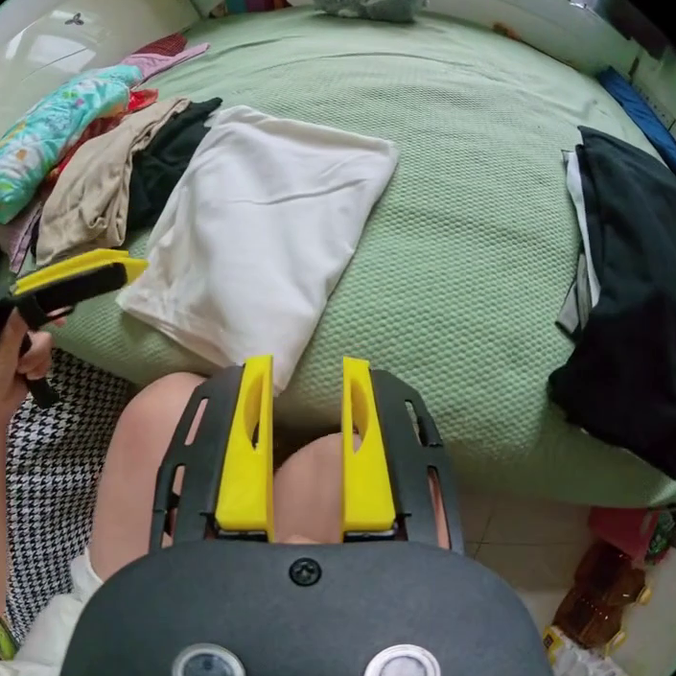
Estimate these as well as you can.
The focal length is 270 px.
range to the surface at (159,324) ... 29 cm
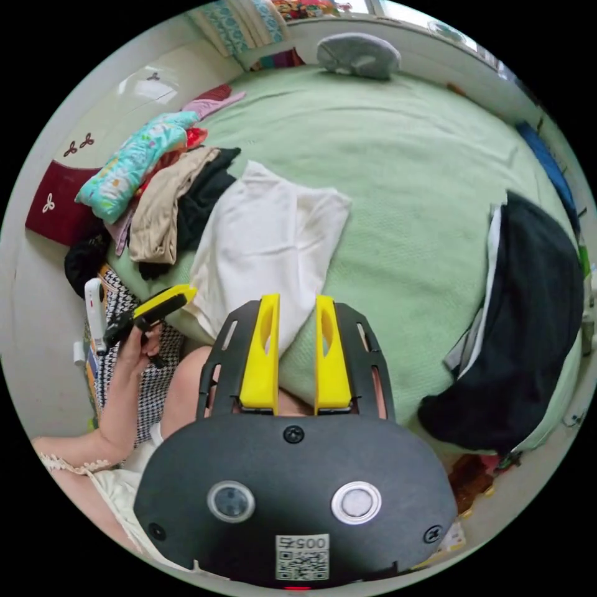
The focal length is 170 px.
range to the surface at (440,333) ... 21 cm
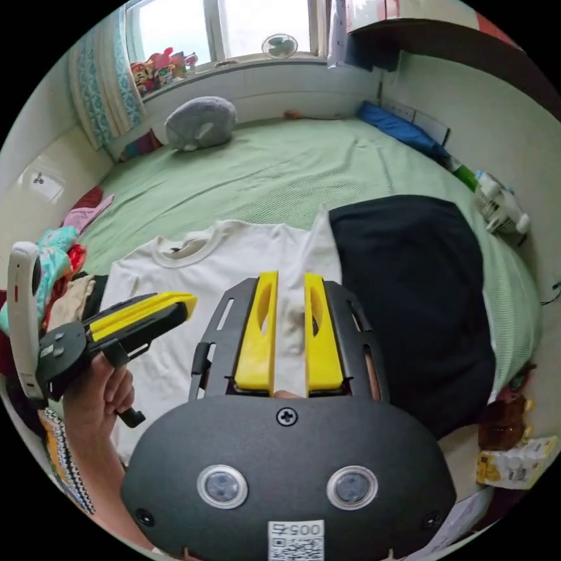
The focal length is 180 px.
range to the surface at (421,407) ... 15 cm
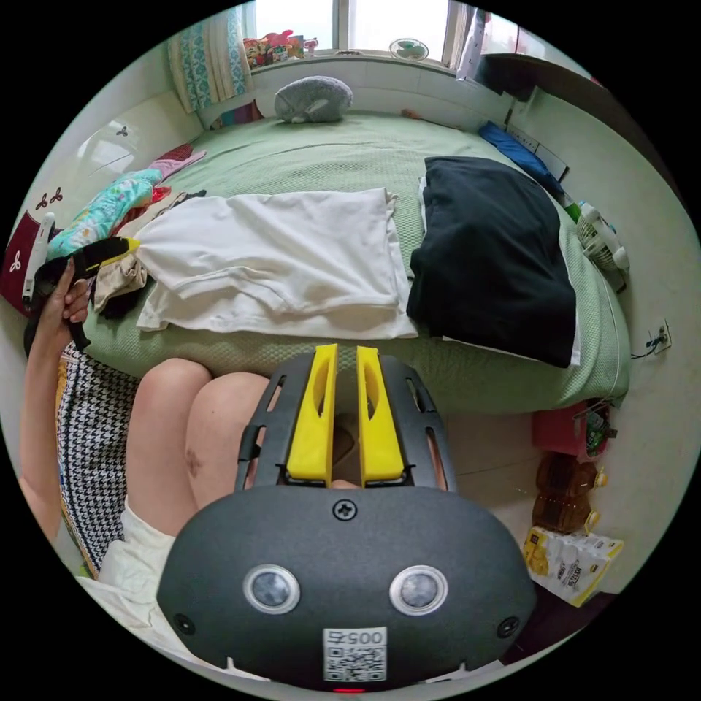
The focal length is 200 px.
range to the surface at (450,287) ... 23 cm
